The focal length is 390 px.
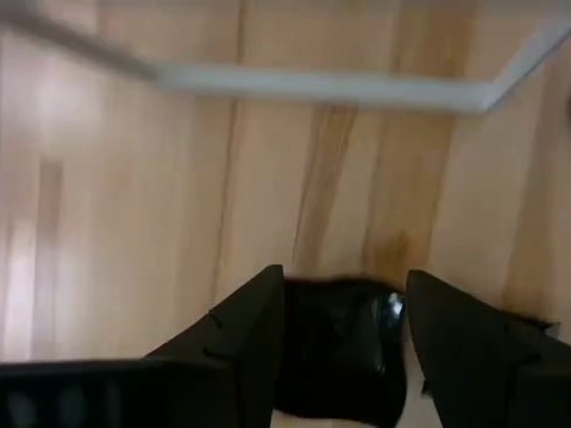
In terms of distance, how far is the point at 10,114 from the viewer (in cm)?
31.3

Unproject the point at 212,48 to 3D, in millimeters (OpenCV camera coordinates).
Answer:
(-48, -109, 257)

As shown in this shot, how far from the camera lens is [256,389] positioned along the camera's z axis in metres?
0.075

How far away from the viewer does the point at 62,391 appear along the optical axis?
0.122 feet

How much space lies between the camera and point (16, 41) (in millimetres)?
305

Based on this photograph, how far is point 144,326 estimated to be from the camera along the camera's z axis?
11.51 inches

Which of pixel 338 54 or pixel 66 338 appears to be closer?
pixel 338 54

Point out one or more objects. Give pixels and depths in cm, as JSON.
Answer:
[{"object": "small black plate", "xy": [334, 348], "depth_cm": 23.6}]

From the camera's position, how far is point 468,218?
216 millimetres

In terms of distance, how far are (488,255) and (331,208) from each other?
9.6 cm

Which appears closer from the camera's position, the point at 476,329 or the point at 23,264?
the point at 476,329

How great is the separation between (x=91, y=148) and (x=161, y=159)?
0.196 ft

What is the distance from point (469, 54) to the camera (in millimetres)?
209

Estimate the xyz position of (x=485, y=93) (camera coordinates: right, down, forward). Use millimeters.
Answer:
(112, -68, 208)

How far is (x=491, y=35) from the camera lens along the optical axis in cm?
20.5

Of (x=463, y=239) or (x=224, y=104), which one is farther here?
(x=224, y=104)

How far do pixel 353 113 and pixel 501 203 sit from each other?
10.0 cm

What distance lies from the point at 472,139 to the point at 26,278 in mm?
346
